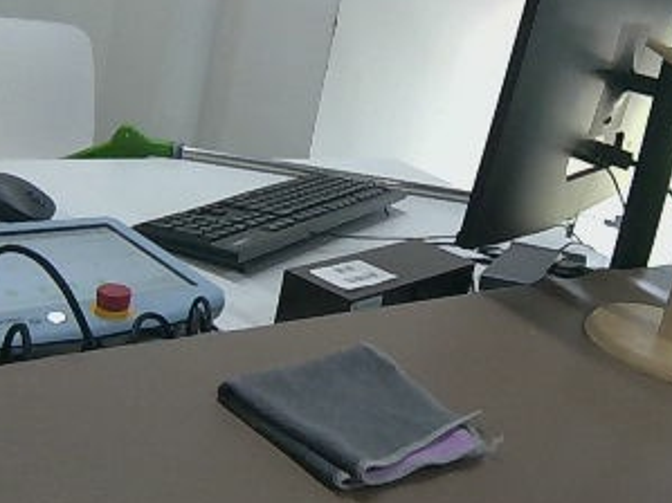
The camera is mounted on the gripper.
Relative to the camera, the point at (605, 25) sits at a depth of 1.02 meters.
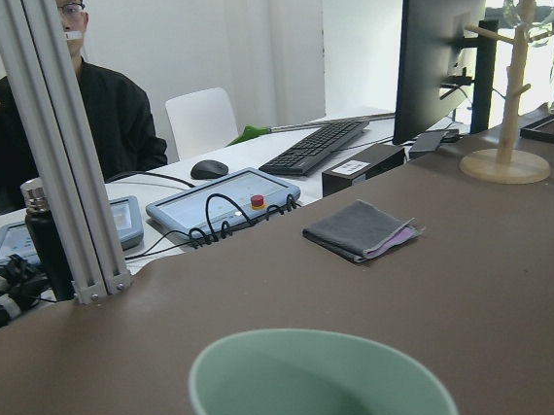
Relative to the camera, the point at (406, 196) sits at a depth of 0.77 meters.
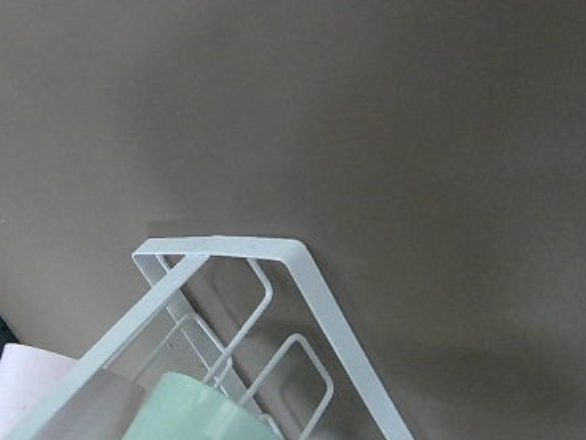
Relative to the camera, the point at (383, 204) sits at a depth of 0.29 meters.
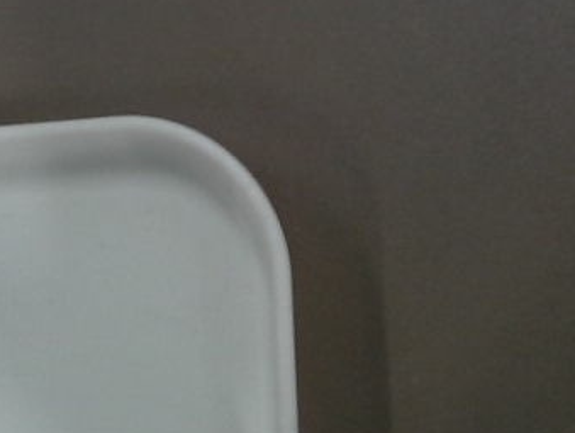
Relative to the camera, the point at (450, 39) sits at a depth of 0.16 meters.
